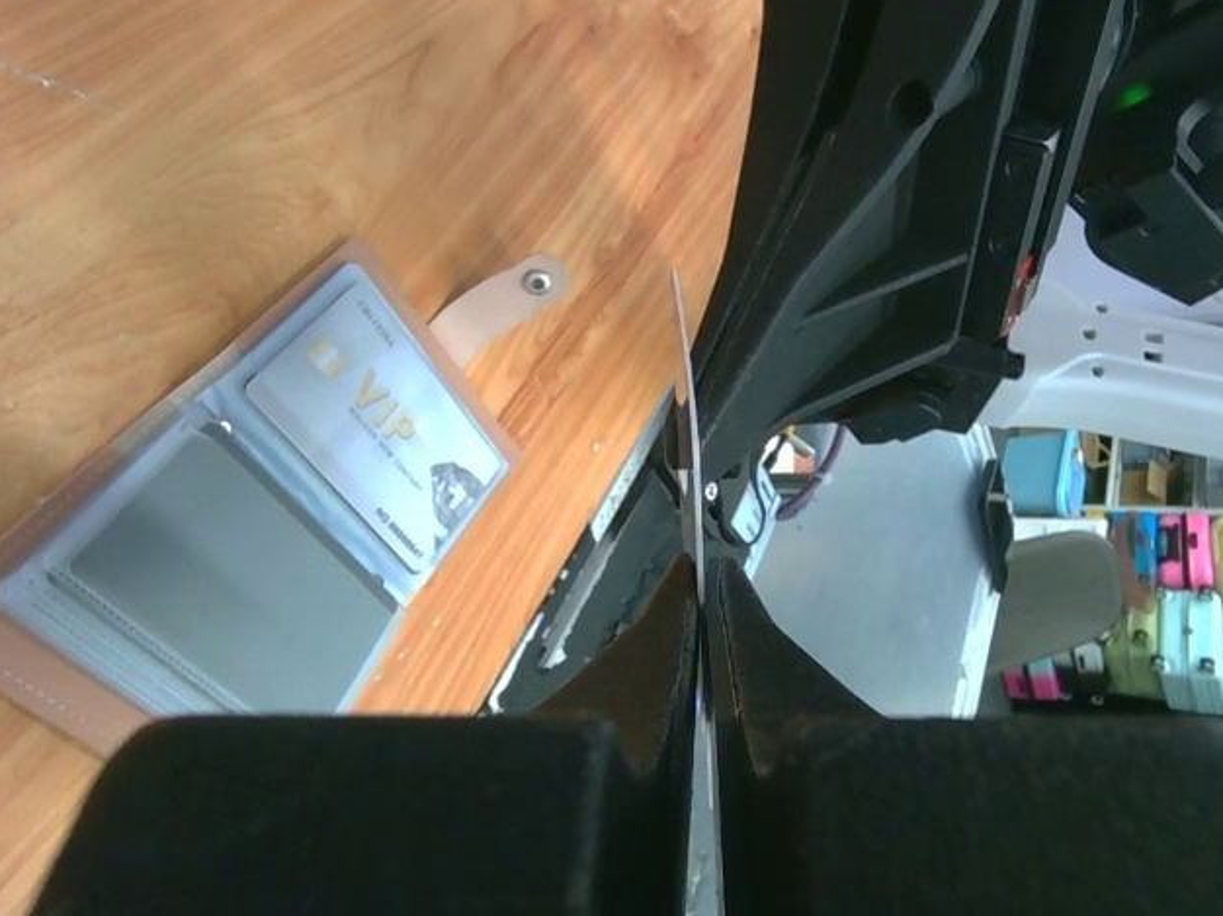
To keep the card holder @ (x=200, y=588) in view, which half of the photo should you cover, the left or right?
Right

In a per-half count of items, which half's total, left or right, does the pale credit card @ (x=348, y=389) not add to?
Right

